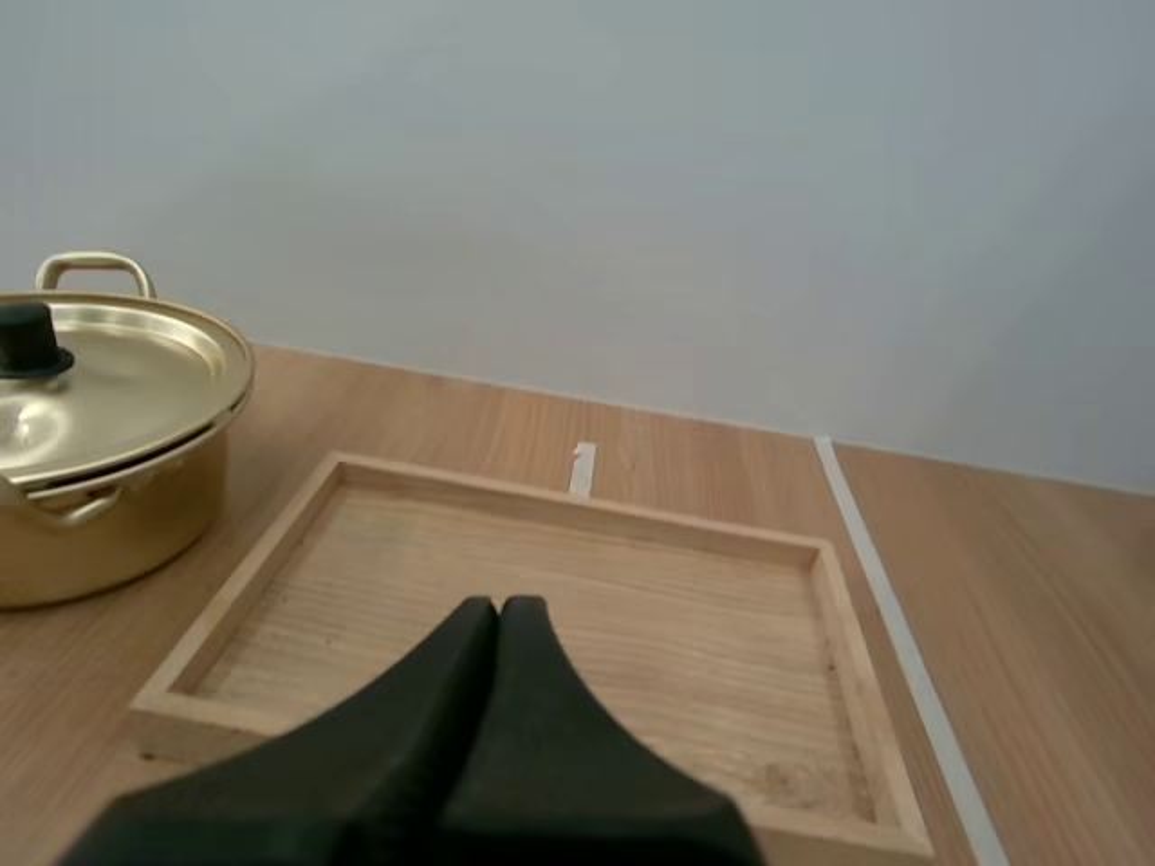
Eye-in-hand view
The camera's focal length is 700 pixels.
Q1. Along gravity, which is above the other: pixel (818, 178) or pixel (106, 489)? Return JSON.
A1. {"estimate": "pixel (818, 178)"}

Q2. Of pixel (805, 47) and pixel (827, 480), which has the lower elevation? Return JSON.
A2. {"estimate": "pixel (827, 480)"}

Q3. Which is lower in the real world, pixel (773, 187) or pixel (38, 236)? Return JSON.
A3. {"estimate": "pixel (38, 236)"}

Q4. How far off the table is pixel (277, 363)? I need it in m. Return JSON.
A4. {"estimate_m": 0.000}

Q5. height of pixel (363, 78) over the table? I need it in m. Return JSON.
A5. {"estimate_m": 0.184}

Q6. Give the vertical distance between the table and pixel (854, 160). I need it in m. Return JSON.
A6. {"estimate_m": 0.185}

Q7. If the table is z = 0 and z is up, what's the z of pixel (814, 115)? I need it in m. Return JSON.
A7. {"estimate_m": 0.204}

